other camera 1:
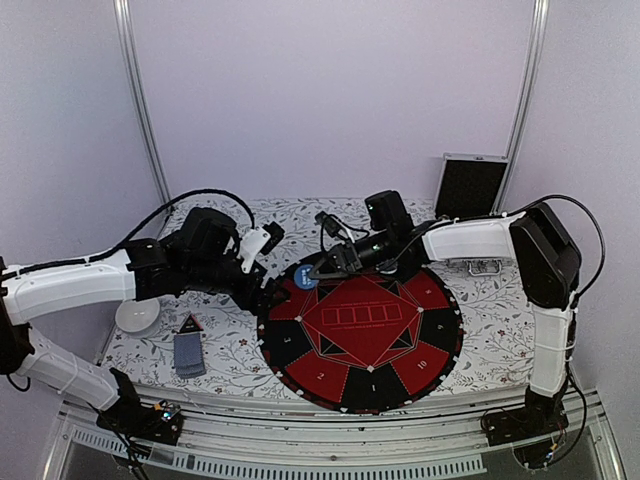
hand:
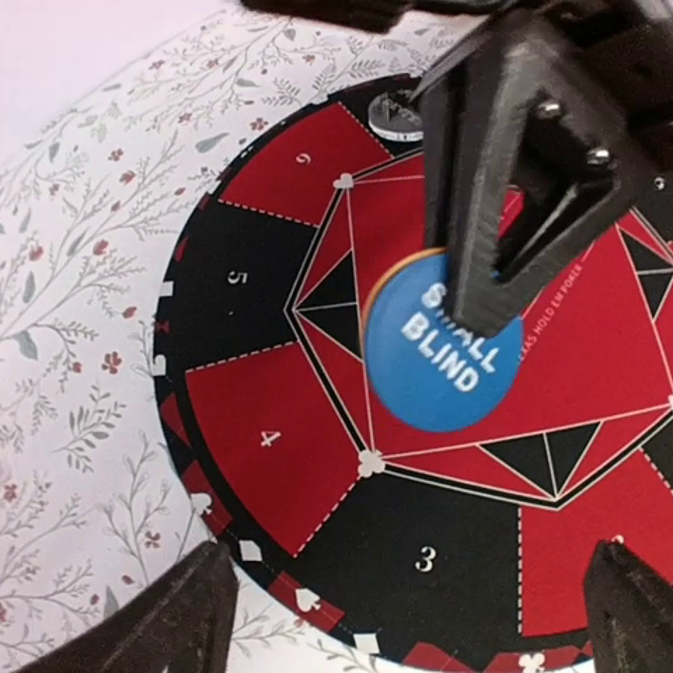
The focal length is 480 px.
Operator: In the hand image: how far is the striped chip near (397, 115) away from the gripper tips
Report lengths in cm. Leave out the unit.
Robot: 36.5
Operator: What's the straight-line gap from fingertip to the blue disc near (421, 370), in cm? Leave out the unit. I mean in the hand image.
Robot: 5.0
